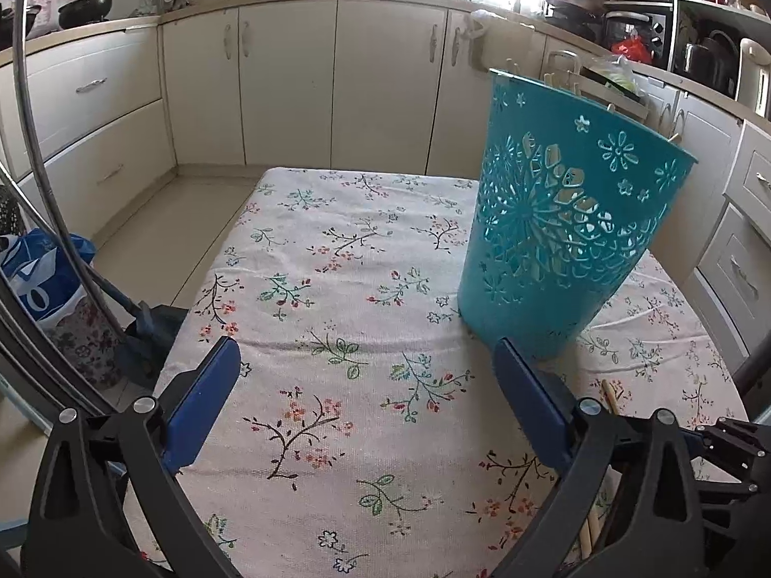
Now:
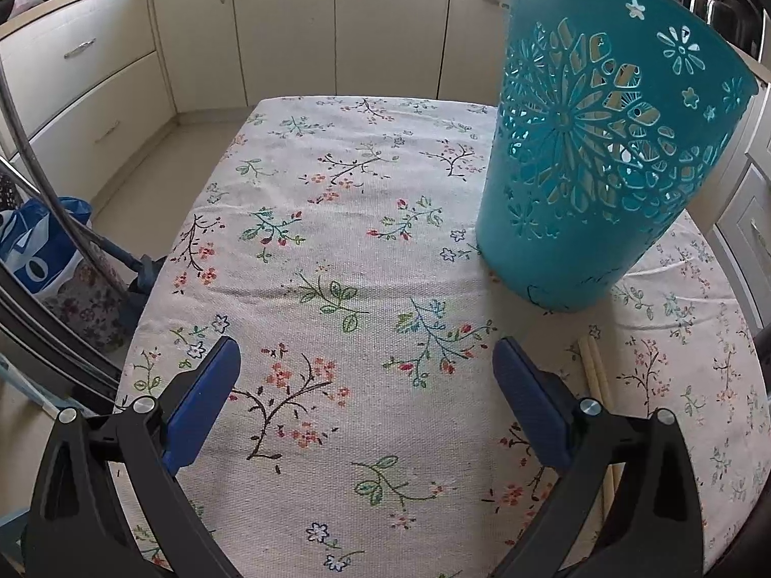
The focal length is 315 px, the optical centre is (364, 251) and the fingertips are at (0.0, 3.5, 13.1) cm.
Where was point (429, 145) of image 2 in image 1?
[419, 221]
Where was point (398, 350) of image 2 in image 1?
[393, 393]
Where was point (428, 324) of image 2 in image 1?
[417, 373]
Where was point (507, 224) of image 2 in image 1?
[482, 291]
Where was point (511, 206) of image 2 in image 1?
[485, 277]
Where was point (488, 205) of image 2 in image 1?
[467, 277]
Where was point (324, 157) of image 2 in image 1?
[328, 230]
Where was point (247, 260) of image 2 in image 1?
[265, 318]
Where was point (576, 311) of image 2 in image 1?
[543, 360]
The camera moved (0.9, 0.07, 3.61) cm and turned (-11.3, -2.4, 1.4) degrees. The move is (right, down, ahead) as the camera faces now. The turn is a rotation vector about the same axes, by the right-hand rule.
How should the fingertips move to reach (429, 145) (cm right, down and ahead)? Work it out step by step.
Same point in image 1: (419, 221)
Lens distortion: small
With the camera's turn undone = (419, 221) rotated by (11.3, 2.4, -1.4) degrees = (434, 154)
Shift in y = 154 - 145 = 9 px, too small to triangulate
Depth by eye ≈ 25.2 cm
Right of the camera ≈ 5.5 cm
Down from the camera ≈ -8.9 cm
Offset = (right, down, depth) - fingertips = (5.5, -8.9, 25.2) - (0.0, 3.5, 13.1) = (5.5, -12.4, 12.1) cm
Between the fingers? no
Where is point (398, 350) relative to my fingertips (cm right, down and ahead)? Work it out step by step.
Same point in image 1: (393, 393)
Lens distortion: too large to triangulate
Depth by eye ≈ 13.6 cm
Right of the camera ≈ 1.5 cm
Down from the camera ≈ 4.5 cm
Offset = (right, down, depth) - fingertips = (1.5, 4.5, 13.6) - (0.0, 3.5, 13.1) = (1.5, 1.0, 0.5) cm
Between the fingers? maybe
